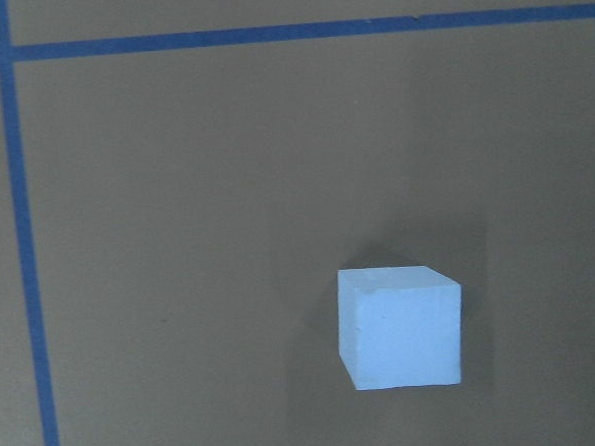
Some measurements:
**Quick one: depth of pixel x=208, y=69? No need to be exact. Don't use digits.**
Thirty-one centimetres.

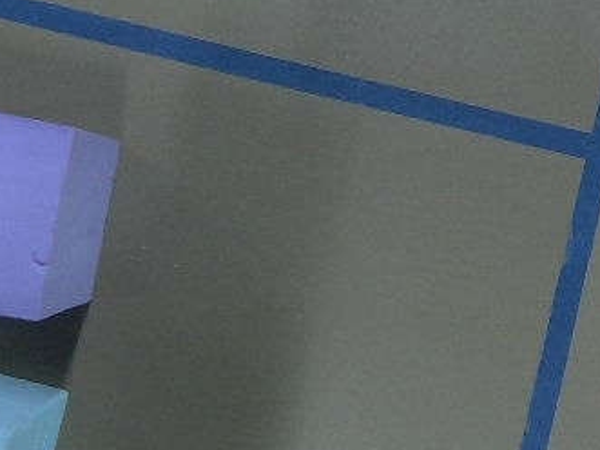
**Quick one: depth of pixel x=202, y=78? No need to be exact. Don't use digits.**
Thirty-two centimetres.

